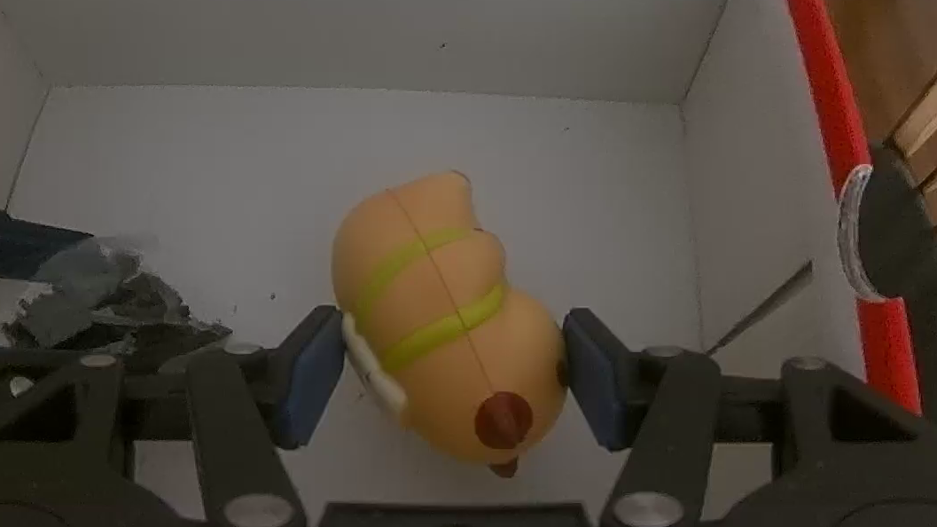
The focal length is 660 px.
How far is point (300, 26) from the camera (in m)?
0.224
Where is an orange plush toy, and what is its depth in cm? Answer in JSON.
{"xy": [458, 351], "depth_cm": 12.8}
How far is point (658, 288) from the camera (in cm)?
21.2
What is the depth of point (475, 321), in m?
0.131
